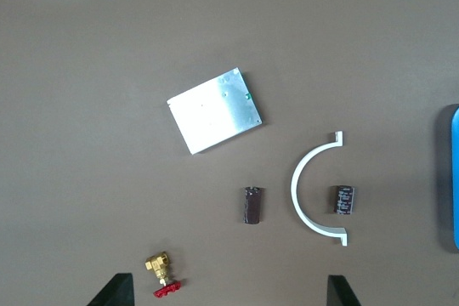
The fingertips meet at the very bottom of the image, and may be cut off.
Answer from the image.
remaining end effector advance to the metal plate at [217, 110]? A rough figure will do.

391mm

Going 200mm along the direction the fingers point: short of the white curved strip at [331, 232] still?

Yep

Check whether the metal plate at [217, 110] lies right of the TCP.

Nope

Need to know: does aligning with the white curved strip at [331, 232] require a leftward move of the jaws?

Nope

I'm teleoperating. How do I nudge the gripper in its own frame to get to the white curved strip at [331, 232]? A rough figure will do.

Right: 151mm, down: 86mm, forward: 407mm

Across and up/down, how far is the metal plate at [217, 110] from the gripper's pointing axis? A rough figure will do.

Left: 46mm, up: 125mm

